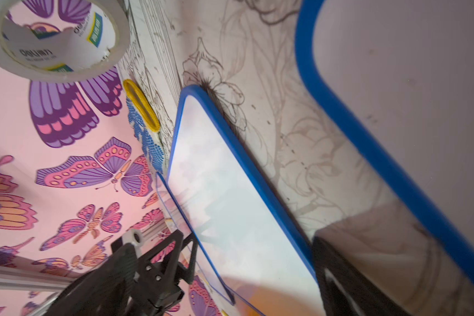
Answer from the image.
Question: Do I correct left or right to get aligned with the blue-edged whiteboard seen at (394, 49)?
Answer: Right

